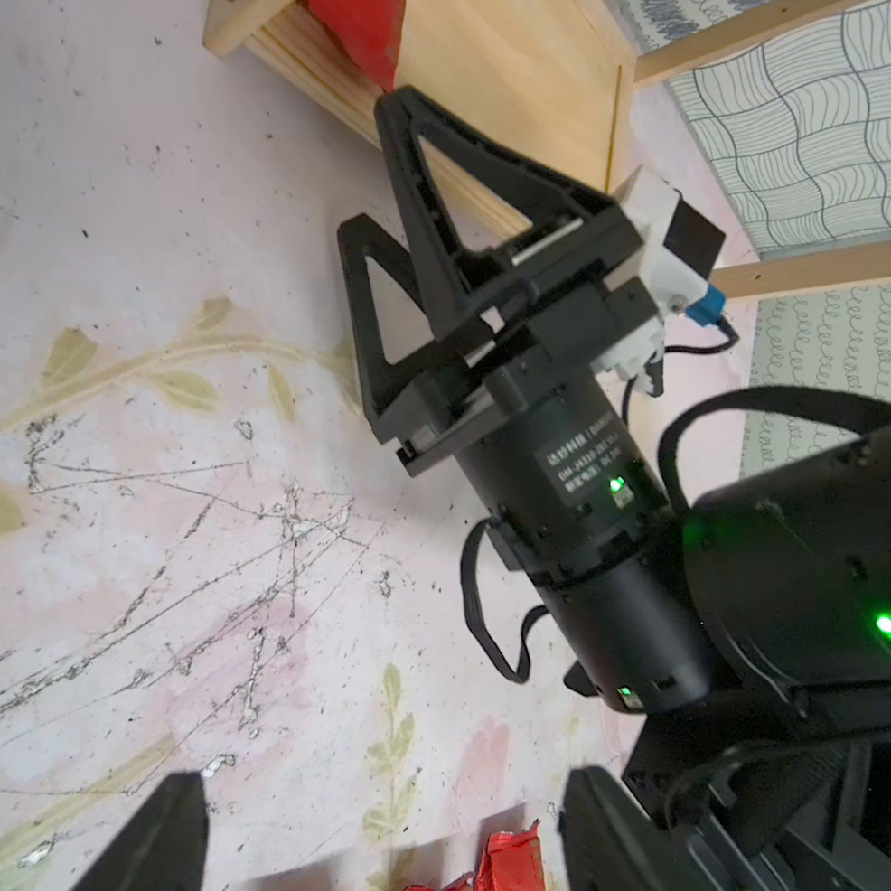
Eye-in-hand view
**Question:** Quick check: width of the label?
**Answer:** 2.0 cm

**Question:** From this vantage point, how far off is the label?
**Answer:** 19.3 cm

